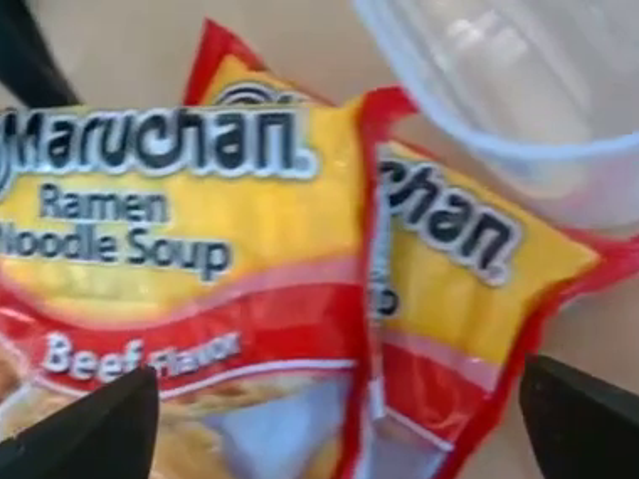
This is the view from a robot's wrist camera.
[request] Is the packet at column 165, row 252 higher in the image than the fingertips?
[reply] yes
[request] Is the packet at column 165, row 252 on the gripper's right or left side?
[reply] left
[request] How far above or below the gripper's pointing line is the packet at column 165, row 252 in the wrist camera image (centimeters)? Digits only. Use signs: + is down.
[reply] -2.4
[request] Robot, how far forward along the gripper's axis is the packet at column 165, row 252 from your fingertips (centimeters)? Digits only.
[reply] 2.2
